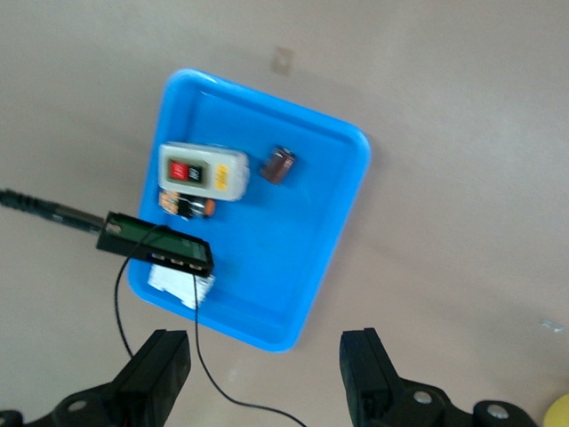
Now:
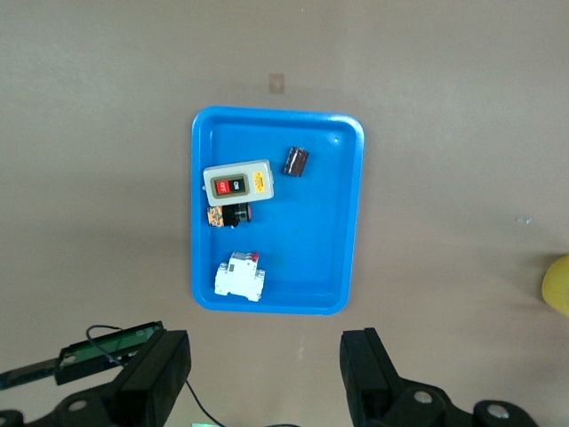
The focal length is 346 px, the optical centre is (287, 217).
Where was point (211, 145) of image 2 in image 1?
[186, 115]
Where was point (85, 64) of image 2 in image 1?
out of view
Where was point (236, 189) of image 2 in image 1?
[193, 178]
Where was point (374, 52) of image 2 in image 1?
[419, 53]
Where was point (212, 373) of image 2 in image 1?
hidden
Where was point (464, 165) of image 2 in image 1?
[494, 233]
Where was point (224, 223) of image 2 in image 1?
[177, 211]
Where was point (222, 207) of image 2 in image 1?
[177, 193]
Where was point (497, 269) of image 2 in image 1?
[494, 371]
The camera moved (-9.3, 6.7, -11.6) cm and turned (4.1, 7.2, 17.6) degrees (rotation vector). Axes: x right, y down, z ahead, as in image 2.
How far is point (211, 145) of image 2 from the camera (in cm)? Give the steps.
Match in image 1: (186, 115)
Lens distortion: small
Without the rotation = (186, 115) rotated by (-4.1, -7.2, -17.6) degrees = (116, 180)
Parallax in x = 116 - 211 = -95 px
Pixels from centre = 116 - 287 = -171 px
Depth = (focal length * move right - pixels from centre * move ahead) / parallax = (346 * (-9.3) - (-171) * (-11.6)) / (-95) = (-3217.8 - 1983.6) / (-95) = -5201.4 / (-95) = 54.8 cm
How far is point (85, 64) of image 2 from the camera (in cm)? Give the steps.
Match in image 1: out of view, so can't triangulate
Depth ~ 52.1 cm
